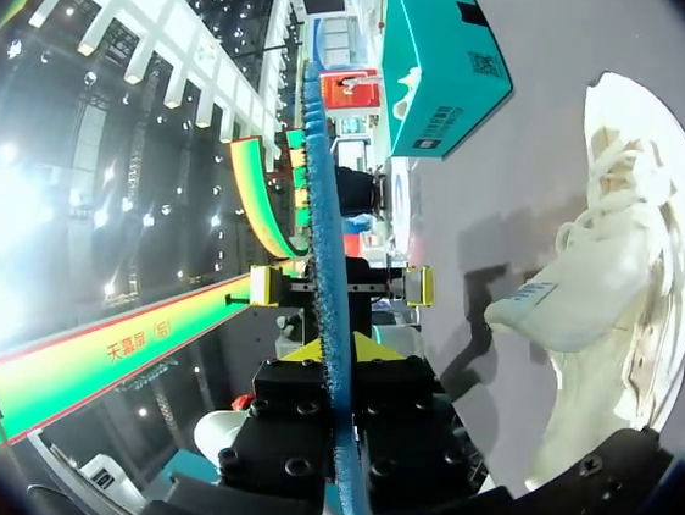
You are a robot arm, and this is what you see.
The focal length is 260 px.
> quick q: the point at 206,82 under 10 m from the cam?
yes
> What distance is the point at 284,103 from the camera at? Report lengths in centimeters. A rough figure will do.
I'd estimate 804 cm.
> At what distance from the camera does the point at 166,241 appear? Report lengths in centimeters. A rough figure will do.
About 505 cm from the camera.
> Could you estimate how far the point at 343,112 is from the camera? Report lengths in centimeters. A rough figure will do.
703 cm from the camera.
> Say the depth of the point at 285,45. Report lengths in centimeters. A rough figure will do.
About 704 cm from the camera.
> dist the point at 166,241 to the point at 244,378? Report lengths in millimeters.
About 4510 mm, straight-line.
